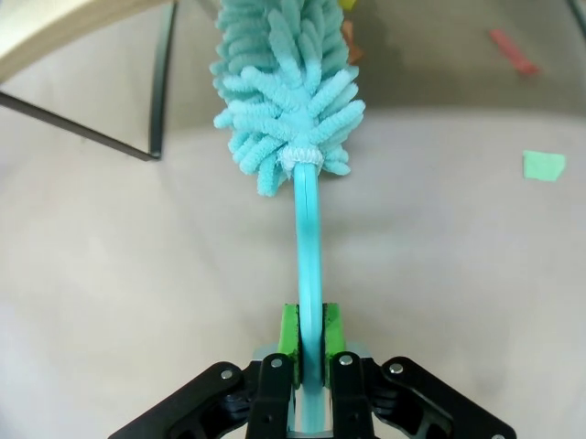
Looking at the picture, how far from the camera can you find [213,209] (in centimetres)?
23.2

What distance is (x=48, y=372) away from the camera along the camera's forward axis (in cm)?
26.2

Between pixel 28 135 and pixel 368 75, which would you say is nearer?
pixel 368 75

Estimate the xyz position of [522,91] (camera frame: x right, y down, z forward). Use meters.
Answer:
(0.177, -0.104, 0.194)

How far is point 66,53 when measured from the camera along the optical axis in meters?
0.270

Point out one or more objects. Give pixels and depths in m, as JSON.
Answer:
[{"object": "teal duster", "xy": [291, 82], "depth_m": 0.132}]

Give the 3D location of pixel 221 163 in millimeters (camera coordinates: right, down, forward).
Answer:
(-51, -46, 232)

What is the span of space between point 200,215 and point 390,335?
6.21 inches

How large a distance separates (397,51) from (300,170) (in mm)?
154

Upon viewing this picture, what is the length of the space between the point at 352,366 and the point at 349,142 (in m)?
0.158

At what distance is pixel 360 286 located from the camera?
0.214 m

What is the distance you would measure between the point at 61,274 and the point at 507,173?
38.3 centimetres

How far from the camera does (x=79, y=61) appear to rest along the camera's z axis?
0.868 ft

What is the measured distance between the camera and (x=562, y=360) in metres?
0.183

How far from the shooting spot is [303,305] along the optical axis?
0.130 m

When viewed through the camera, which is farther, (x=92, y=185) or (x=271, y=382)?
(x=92, y=185)

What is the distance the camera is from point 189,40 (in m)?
0.242

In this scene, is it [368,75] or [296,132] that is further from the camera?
[368,75]
